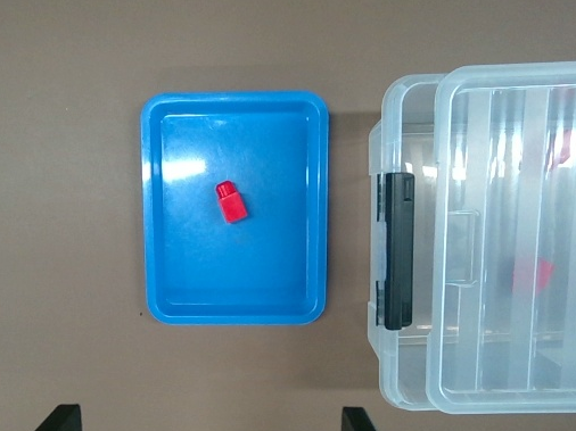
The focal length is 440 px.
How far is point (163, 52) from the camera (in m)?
0.631
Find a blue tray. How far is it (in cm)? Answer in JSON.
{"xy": [157, 216], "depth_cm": 65.2}
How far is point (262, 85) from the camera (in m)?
0.634
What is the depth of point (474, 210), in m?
0.484
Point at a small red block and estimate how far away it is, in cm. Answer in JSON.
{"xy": [232, 202], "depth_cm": 62.9}
